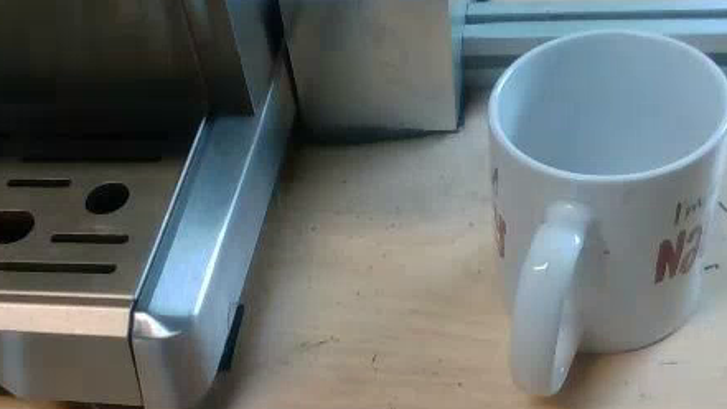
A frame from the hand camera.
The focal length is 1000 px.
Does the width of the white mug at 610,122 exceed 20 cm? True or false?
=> False.
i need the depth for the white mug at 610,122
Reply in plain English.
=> The white mug at 610,122 is at a depth of 39.4 cm.
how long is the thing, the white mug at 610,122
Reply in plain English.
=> The longest measurement of the white mug at 610,122 is around 11.9 cm.
